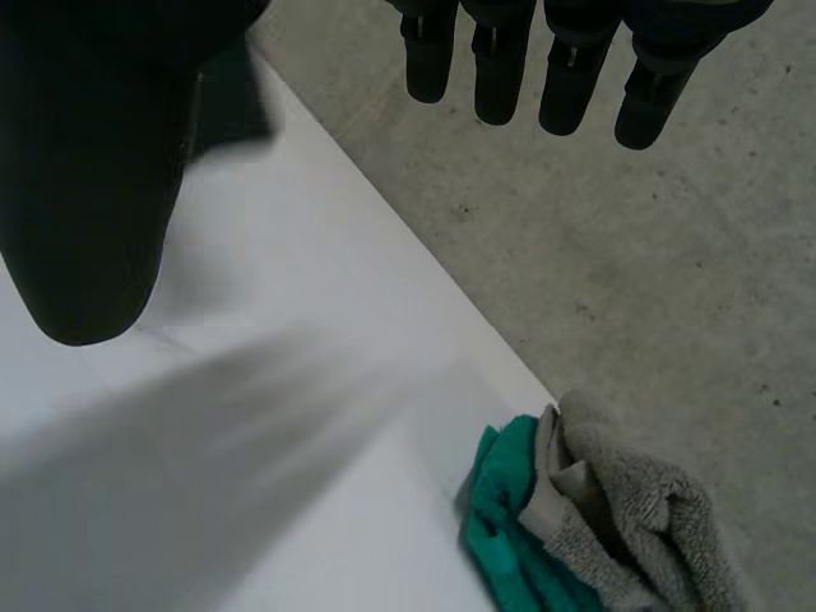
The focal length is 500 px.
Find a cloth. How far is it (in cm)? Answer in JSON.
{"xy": [661, 510], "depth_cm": 25.0}
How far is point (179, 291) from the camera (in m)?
0.276
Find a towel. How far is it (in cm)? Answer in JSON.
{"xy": [568, 491], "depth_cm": 30.1}
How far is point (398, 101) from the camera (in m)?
0.700
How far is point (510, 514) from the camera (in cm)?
29.9
